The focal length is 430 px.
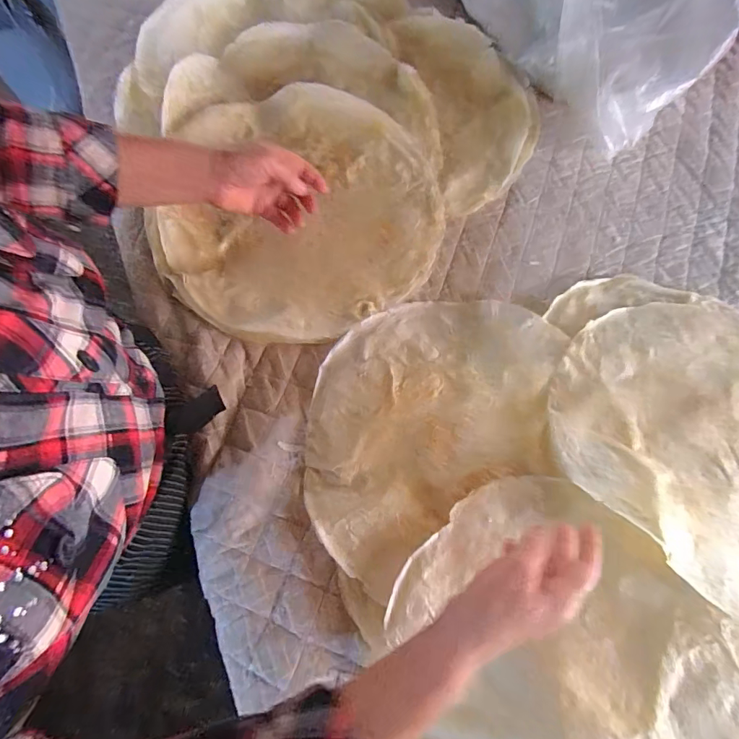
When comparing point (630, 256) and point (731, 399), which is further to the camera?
point (630, 256)

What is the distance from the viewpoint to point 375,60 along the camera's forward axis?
25.80 inches

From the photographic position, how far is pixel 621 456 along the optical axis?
1.525 feet

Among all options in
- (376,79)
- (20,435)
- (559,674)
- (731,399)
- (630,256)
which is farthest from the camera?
(376,79)

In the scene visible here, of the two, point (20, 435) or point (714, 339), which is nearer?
point (20, 435)

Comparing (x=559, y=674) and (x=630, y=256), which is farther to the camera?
(x=630, y=256)

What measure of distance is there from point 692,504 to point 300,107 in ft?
2.256

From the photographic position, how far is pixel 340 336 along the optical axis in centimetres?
52.5

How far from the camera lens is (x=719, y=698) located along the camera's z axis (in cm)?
37.7

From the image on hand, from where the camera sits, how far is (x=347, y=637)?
418 mm

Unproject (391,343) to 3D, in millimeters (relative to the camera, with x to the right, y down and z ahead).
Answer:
(26, -32, 525)

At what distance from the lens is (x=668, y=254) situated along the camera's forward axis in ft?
1.930

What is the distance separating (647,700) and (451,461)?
0.871ft

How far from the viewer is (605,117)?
0.557m

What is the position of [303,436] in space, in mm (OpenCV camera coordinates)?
(-75, 76, 483)

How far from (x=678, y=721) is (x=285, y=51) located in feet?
3.033

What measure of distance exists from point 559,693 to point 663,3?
2.686ft

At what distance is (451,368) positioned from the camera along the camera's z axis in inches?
20.51

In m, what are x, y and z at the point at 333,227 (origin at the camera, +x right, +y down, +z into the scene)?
(-0.048, -0.190, 0.574)

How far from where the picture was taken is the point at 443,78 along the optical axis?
0.643 meters

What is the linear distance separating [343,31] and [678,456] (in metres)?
0.740

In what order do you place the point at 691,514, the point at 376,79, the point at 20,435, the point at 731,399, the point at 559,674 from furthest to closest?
1. the point at 376,79
2. the point at 731,399
3. the point at 691,514
4. the point at 559,674
5. the point at 20,435

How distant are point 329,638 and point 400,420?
23.2cm
